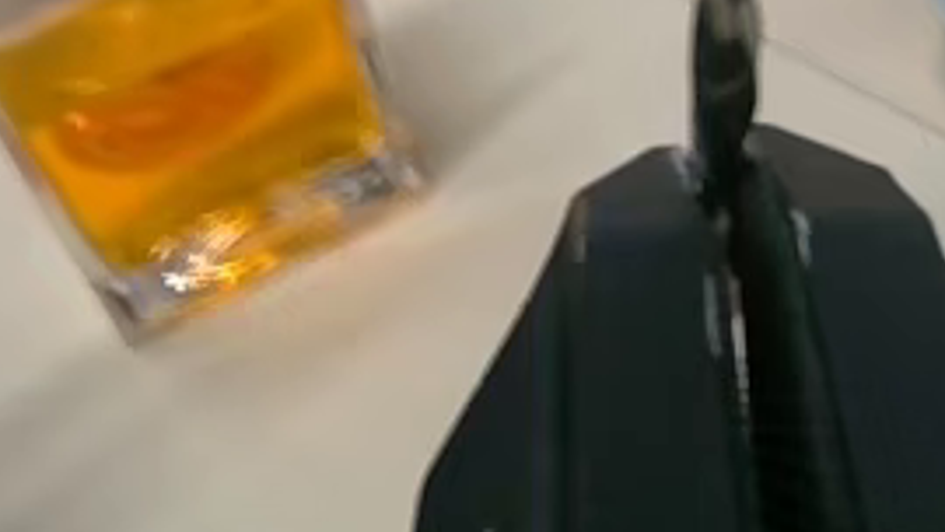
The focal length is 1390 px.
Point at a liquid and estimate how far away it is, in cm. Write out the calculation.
Position in the image: (204, 92)
Edge pixels: (59, 195), (351, 43)
Span in the image = √((351 - 59)² + (195 - 43)²) = 329 px
Actual span ≈ 7.5 cm
Depth = focal length · actual span / span in the image = 1390 · 7.5 / 329 = 31.7 cm
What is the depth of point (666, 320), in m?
0.071
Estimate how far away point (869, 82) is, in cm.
38.1
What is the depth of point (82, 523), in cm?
30.8
